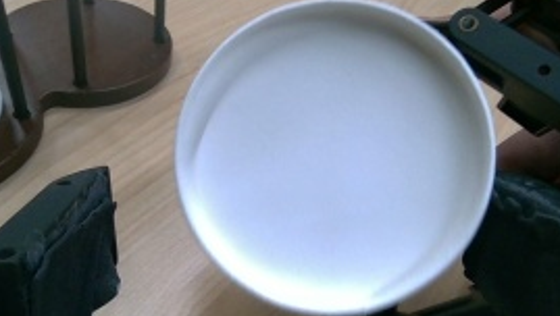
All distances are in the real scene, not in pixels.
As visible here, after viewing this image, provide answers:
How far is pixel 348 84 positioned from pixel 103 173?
0.055 meters

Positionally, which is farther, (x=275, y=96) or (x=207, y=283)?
(x=207, y=283)

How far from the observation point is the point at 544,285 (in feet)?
0.246

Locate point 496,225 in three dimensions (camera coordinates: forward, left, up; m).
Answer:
(0.085, -0.039, -0.012)

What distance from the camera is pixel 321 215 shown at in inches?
3.62

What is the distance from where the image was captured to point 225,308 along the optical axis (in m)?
0.182

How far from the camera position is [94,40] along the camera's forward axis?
27.4 cm

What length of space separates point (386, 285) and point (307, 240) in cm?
1.7

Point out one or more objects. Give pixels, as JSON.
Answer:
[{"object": "brown wooden holder", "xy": [86, 34]}]

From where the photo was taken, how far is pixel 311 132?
9.4 centimetres

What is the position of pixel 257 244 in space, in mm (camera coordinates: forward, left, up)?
(91, 5, -18)

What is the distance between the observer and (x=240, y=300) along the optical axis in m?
0.186

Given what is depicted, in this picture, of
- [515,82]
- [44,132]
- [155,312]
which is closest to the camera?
[515,82]

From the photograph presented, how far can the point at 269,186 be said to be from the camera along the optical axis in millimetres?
93

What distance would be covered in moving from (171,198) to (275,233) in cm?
13.6

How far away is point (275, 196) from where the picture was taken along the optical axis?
0.305ft

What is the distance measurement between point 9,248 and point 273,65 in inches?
2.34

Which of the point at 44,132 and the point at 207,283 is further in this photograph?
the point at 44,132
